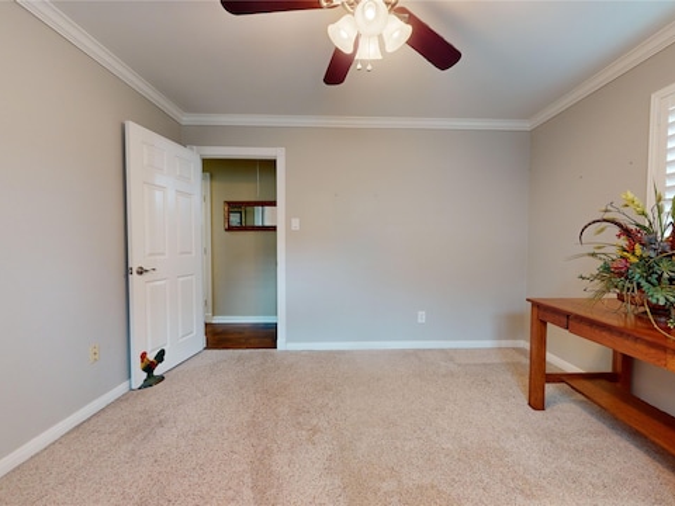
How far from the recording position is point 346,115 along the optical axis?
9.78ft

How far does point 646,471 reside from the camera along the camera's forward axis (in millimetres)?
1383

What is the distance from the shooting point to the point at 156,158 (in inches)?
100

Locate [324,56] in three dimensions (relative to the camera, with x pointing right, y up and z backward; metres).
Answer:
(-0.07, 1.24, -2.03)

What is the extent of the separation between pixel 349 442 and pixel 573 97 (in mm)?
2932

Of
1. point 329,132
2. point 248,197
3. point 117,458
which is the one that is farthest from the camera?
point 248,197

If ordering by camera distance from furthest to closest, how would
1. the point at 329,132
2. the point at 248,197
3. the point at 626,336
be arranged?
the point at 248,197 > the point at 329,132 > the point at 626,336

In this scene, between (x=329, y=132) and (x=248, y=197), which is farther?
(x=248, y=197)

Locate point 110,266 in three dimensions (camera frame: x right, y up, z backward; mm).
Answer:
(-1507, -90, -2241)

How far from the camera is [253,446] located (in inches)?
66.2

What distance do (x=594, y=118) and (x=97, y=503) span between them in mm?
3593

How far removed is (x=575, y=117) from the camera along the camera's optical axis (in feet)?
7.85

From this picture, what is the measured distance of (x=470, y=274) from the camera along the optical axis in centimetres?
310

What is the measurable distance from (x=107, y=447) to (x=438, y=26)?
2.82 metres

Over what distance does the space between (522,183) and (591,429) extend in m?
2.19

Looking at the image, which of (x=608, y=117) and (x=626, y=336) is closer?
(x=626, y=336)

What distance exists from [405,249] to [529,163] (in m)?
1.48

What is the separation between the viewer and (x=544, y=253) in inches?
108

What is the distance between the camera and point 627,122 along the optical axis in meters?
1.94

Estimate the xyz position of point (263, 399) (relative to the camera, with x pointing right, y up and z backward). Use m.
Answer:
(-0.48, -0.99, -2.18)

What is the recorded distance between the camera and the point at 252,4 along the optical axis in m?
1.27

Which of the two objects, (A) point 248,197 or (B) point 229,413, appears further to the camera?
(A) point 248,197

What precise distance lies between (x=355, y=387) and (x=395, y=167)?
202 cm
